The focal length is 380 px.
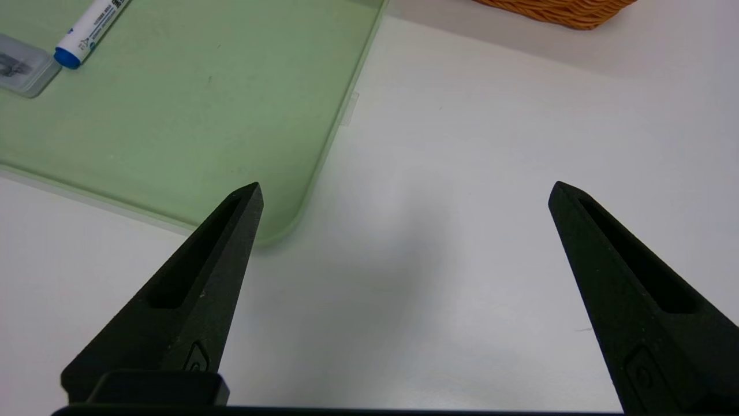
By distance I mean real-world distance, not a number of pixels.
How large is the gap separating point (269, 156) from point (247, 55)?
9.2 centimetres

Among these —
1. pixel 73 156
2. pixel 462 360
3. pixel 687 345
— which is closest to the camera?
pixel 687 345

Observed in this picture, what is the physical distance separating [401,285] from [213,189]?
0.462 ft

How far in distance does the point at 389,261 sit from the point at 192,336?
0.18 meters

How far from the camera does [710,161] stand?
0.28m

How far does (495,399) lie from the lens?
216mm

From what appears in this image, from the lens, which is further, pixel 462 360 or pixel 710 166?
pixel 710 166

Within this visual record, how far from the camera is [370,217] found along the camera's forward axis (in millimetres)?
253

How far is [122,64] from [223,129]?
10.0 centimetres

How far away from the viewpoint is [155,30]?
0.30m

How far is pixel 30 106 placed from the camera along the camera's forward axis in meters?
0.27

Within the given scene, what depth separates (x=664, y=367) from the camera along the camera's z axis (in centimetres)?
6.8

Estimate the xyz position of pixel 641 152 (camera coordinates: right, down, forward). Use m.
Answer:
(0.202, -0.044, 0.278)

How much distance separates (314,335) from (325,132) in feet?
0.46

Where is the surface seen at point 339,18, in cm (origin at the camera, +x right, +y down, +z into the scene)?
(-2.7, -16.0, 30.9)

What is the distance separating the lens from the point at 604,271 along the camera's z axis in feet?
0.29

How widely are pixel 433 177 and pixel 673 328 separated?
0.663ft

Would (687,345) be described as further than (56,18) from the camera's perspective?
No

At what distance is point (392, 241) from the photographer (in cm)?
24.7

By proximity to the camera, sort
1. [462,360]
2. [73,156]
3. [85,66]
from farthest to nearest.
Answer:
[85,66], [73,156], [462,360]

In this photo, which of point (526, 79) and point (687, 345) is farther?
point (526, 79)

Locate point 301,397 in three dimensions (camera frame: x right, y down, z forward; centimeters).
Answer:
(-4.1, 10.6, 21.3)

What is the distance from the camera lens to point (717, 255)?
9.93 inches
